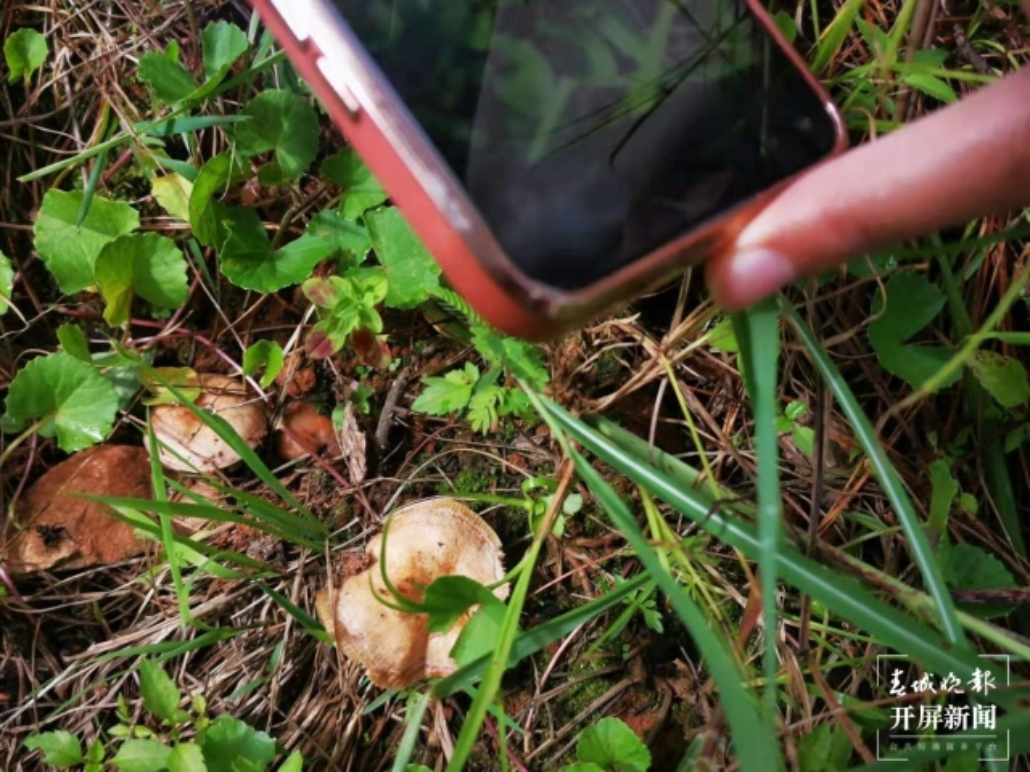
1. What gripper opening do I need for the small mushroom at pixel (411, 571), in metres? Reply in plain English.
The width across the small mushroom at pixel (411, 571) works out to 0.036 m.
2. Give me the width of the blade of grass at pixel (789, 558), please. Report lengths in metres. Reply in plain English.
The blade of grass at pixel (789, 558) is approximately 0.007 m in width.
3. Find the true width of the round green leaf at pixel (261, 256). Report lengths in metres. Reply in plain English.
The round green leaf at pixel (261, 256) has a width of 0.029 m.
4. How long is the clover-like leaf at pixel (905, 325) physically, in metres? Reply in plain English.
Physically, the clover-like leaf at pixel (905, 325) is about 0.033 m in length.
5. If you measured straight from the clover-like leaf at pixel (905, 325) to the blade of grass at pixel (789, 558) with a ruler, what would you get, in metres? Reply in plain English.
The direct distance between the clover-like leaf at pixel (905, 325) and the blade of grass at pixel (789, 558) works out to 0.097 m.
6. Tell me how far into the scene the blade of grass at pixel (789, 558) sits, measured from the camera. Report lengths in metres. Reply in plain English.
Relative to the camera, the blade of grass at pixel (789, 558) sits at a depth of 0.258 m.
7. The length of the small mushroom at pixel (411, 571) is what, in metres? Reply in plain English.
The span of the small mushroom at pixel (411, 571) along its longest direction is 0.055 m.
